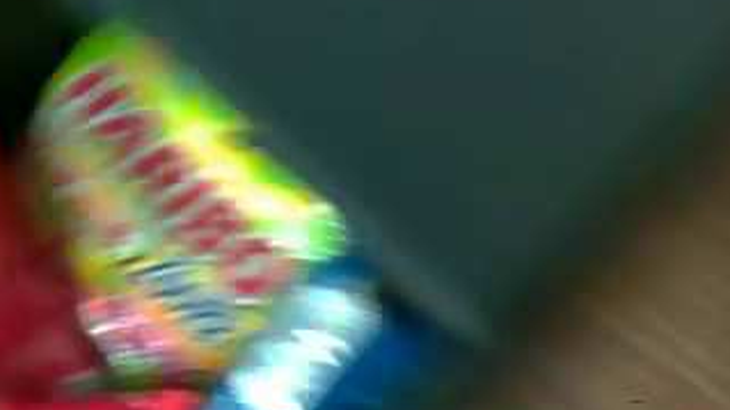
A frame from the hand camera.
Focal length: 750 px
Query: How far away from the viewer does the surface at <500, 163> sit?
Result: 17.3 cm
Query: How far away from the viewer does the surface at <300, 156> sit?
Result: 17.2 cm
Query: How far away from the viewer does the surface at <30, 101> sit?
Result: 27.3 cm
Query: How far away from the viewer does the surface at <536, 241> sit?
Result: 16.3 cm
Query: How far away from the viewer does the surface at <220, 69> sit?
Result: 18.4 cm
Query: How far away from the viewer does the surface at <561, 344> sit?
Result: 22.5 cm
